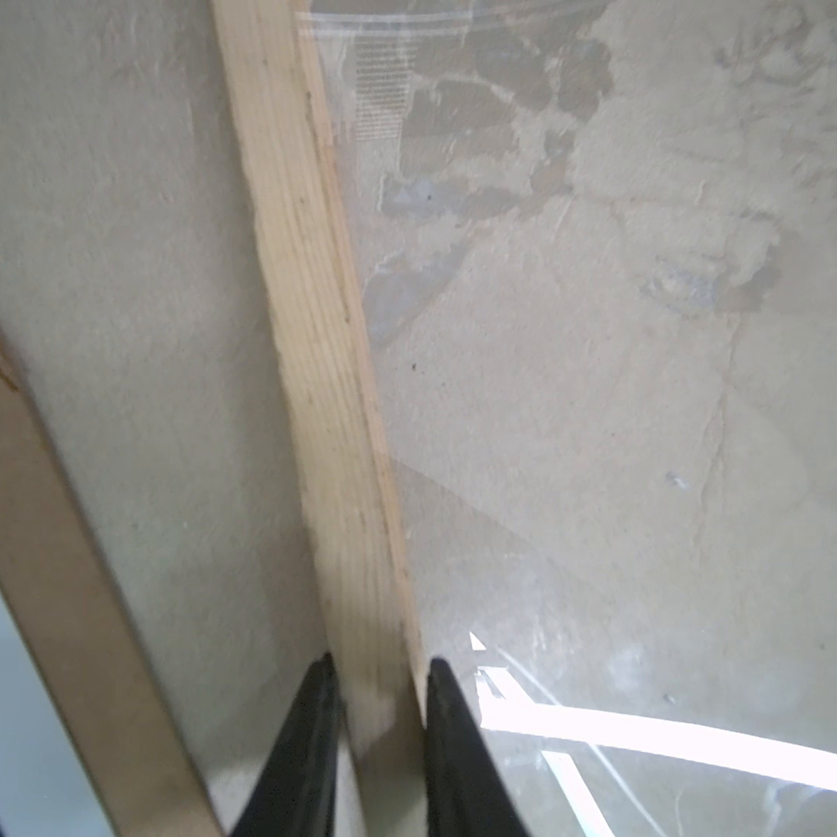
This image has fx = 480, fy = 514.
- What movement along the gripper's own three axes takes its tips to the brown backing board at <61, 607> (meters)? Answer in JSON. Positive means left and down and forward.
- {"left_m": 0.062, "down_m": -0.014, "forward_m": 0.007}
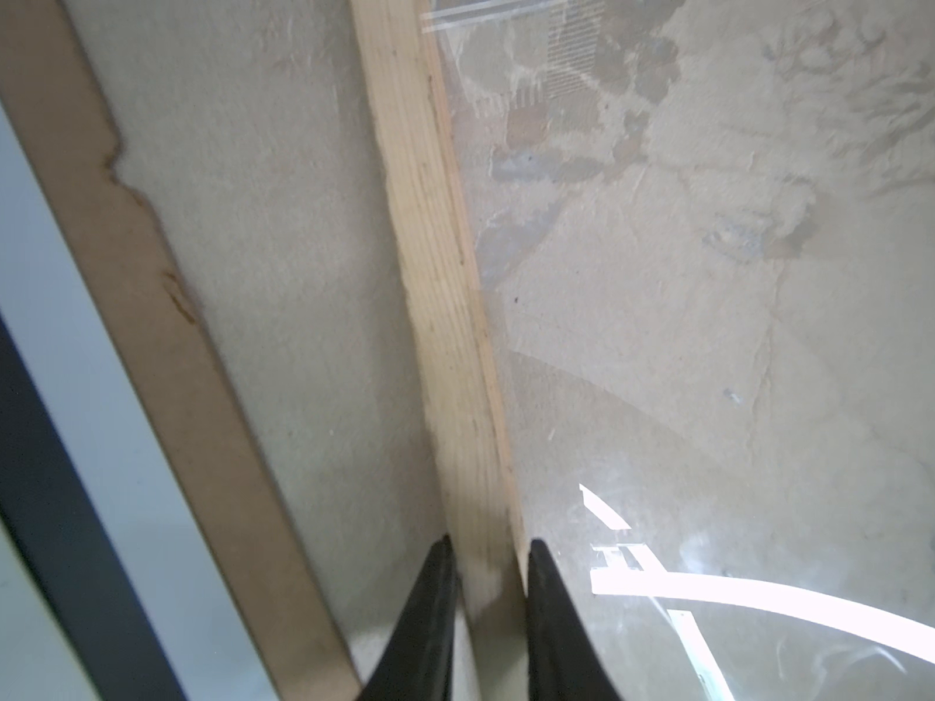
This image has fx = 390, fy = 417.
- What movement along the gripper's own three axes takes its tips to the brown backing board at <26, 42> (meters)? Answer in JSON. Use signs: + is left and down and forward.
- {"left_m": 0.100, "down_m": -0.104, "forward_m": 0.044}
